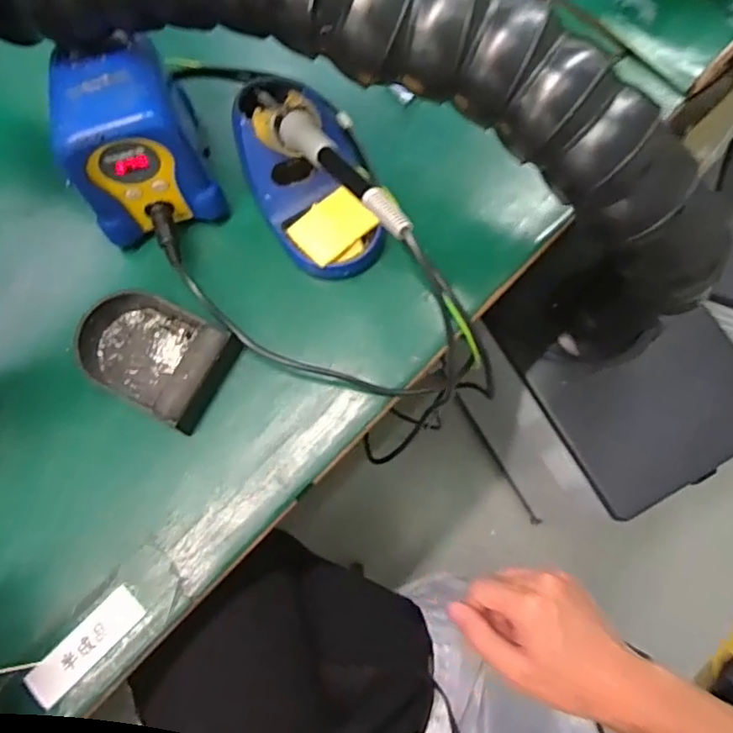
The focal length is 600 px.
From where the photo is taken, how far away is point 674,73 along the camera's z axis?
0.506 metres

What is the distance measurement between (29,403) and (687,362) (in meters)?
0.704

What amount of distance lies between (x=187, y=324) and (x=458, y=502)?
0.841 m

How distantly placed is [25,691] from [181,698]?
0.109 metres

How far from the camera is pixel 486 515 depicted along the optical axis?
1.160m

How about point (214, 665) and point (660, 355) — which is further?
point (660, 355)

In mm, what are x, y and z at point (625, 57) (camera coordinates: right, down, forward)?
(226, -269, 524)

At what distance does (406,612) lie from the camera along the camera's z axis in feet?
1.827

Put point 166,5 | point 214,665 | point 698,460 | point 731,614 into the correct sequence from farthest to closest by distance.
point 731,614, point 698,460, point 214,665, point 166,5

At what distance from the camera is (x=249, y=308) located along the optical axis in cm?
48.8

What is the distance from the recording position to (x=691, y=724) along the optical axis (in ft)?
1.261

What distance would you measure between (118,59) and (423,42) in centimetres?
19.8

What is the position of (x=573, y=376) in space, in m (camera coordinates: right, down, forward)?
(0.253, 0.012, 0.735)

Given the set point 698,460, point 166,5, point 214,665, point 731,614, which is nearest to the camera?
point 166,5

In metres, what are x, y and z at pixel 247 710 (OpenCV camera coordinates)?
(-0.092, 0.267, 0.467)

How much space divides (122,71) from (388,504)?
912 mm

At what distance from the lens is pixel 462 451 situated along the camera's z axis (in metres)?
1.149

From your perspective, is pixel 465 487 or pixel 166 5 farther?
pixel 465 487

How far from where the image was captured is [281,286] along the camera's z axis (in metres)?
0.491

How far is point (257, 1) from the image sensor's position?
325 mm

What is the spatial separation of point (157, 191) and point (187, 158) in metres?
0.035

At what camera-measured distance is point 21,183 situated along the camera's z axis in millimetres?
556

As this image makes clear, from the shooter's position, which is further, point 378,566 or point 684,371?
point 378,566
